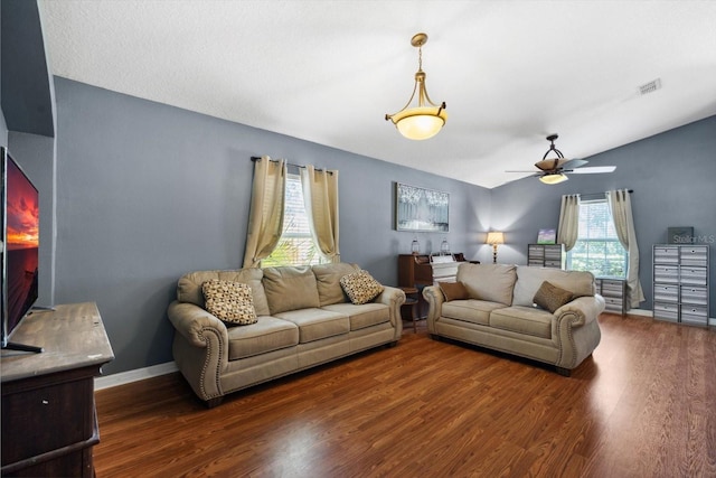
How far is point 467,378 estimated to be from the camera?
9.53 feet

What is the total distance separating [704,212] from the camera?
4930mm

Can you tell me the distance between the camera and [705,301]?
4.68m

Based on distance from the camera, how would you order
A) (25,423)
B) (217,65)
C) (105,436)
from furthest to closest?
(217,65) > (105,436) > (25,423)

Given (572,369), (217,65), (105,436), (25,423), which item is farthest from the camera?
(572,369)

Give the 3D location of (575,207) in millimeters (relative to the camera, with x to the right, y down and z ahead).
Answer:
(4298, -619, 6168)

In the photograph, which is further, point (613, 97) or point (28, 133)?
point (613, 97)

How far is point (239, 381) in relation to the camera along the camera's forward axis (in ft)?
8.16

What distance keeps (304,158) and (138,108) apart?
1.78 metres

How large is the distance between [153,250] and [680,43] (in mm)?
5285

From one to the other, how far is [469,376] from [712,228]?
16.6ft

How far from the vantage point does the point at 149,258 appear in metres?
2.90

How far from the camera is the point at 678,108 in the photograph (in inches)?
174

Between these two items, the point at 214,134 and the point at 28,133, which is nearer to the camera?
the point at 28,133

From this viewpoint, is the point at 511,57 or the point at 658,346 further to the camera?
the point at 658,346

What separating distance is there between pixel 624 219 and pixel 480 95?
4.20m

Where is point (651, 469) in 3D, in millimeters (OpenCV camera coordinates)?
(1641, 1288, 1745)

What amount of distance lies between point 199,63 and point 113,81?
2.55 ft

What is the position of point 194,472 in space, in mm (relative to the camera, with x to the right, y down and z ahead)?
(-894, 1276, 1704)

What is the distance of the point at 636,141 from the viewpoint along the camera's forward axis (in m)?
5.56

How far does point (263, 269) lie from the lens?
3467mm

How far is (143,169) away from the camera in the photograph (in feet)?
9.43

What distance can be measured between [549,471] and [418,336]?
247cm
